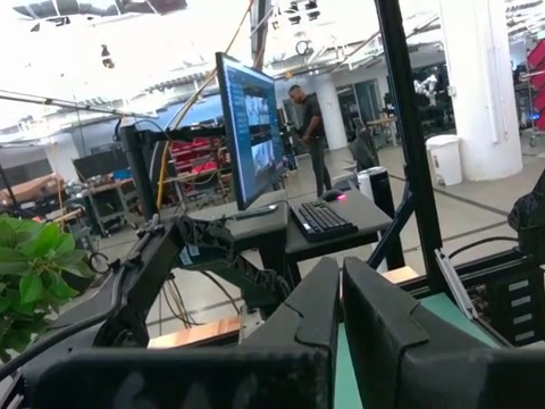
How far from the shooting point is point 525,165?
442.4 cm

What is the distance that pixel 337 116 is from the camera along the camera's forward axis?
16.850 feet

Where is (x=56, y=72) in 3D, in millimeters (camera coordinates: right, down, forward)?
(-2537, -1563, 4580)

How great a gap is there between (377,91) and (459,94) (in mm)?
1234

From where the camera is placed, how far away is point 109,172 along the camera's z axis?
5.303 m

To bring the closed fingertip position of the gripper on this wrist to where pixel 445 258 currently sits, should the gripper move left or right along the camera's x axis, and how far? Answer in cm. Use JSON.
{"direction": "right", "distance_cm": 34.1}

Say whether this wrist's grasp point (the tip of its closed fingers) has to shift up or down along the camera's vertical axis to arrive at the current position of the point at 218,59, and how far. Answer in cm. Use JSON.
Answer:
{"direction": "up", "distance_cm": 40.0}

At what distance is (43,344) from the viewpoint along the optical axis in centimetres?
27.9

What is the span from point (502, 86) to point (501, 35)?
0.553m

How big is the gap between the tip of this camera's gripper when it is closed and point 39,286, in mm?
382

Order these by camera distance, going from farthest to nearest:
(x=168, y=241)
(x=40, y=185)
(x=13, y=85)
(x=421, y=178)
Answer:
(x=40, y=185) > (x=13, y=85) > (x=421, y=178) > (x=168, y=241)

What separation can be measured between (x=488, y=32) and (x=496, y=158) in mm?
1417

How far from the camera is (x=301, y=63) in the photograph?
200.50 inches

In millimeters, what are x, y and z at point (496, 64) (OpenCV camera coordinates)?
(2537, -1589, 3926)

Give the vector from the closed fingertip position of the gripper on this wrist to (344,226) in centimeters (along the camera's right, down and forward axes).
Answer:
(20.7, 4.9, 102.8)

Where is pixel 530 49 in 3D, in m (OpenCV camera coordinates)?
(3.572, -2.149, 4.749)

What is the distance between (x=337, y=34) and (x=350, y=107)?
99.2cm

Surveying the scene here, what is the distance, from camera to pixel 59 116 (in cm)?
503.6

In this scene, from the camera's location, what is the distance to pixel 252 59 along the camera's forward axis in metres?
4.862

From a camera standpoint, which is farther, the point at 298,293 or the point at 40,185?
the point at 40,185

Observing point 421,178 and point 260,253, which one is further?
point 260,253

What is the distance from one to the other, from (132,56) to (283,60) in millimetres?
1922

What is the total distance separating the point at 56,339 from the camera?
0.928 ft

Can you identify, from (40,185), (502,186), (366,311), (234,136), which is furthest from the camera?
(40,185)

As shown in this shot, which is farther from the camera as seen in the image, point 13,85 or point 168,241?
point 13,85

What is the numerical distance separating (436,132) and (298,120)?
202.2cm

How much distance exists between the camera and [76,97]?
4.777 m
